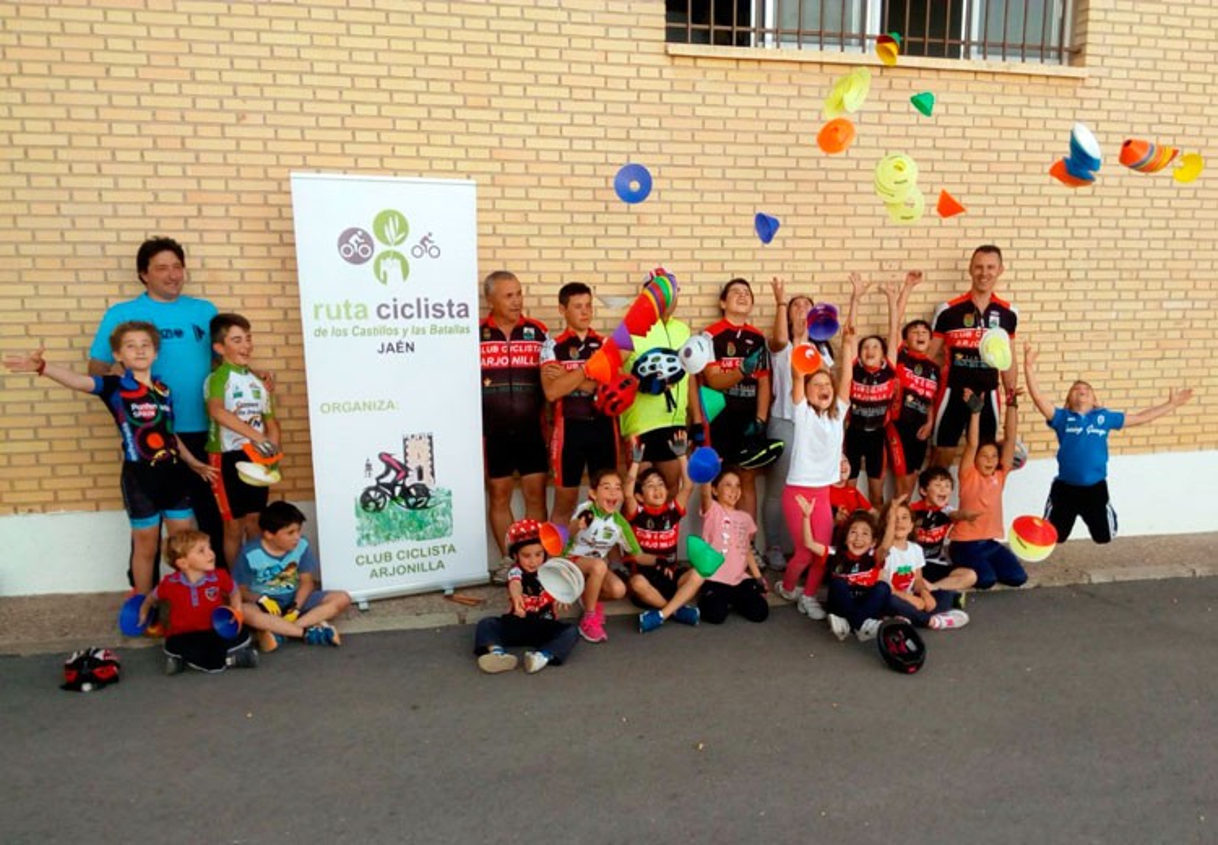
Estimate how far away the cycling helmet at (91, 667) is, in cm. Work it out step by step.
Edge pixels: (63, 669), (121, 669)
Physical span ≈ 31.5 cm
Span in the image = 121 − 63 = 58 px
Focal length ≈ 850 px
Distance from the camera = focal length × physical span ÷ span in the image = 850 × 31.5 ÷ 58 = 461.6 cm
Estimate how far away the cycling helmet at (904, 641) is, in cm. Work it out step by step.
Edge pixels: (901, 617), (901, 673)
Physical span ≈ 32.2 cm
Span in the image = 673 − 617 = 56 px
Distance from the camera = focal length × physical span ÷ span in the image = 850 × 32.2 ÷ 56 = 488.8 cm
